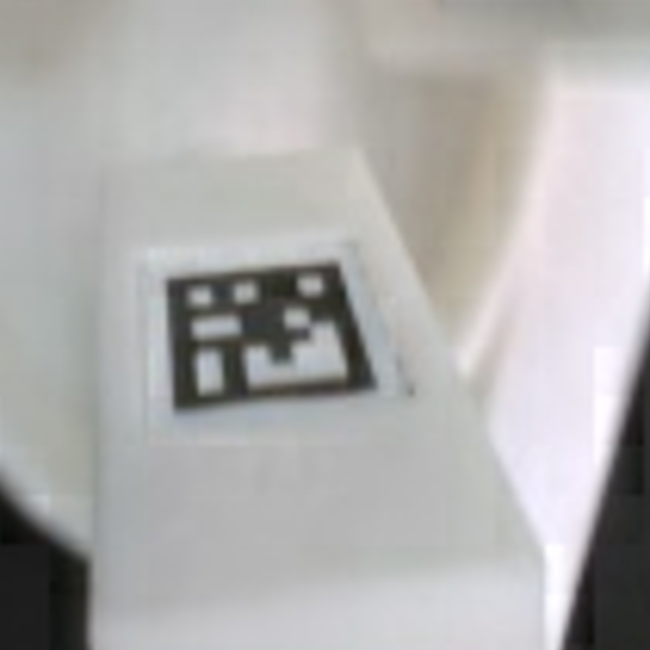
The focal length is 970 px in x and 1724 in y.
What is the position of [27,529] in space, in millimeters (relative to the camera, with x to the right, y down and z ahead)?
(-53, 20, 171)

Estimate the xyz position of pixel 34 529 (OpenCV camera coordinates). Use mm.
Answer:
(-52, 21, 171)

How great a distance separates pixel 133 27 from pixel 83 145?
14 millimetres

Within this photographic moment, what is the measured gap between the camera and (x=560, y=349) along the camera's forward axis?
0.568 feet

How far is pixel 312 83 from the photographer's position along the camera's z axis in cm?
16.1

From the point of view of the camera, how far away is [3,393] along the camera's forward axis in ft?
0.519

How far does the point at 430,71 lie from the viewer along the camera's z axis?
167mm

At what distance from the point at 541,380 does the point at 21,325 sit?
0.292 ft

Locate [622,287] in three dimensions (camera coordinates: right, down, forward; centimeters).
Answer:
(5.2, -0.4, 17.5)

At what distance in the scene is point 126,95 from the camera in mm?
156

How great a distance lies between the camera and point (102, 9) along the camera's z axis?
152mm

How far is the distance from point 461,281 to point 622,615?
0.057 m

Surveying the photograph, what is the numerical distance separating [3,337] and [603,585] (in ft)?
0.380

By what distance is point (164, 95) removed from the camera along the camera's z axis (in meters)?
0.156

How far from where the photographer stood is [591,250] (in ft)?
0.566

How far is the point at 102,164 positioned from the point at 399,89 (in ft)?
0.164

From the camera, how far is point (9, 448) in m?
0.159

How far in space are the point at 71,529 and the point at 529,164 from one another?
0.281 ft
